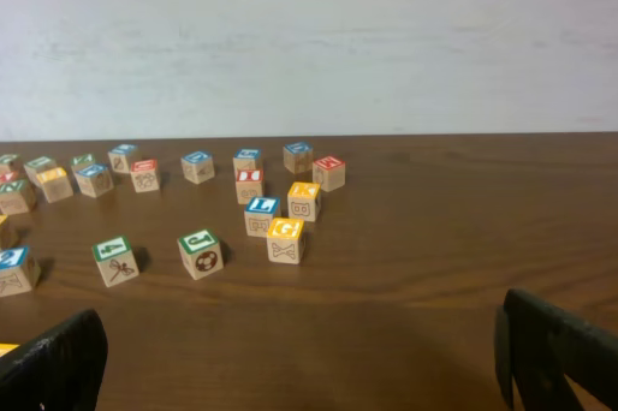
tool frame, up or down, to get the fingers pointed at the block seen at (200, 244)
down
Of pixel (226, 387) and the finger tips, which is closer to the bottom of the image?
pixel (226, 387)
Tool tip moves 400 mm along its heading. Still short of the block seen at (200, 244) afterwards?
no
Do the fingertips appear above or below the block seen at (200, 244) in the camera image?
below
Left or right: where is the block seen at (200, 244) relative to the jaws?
left
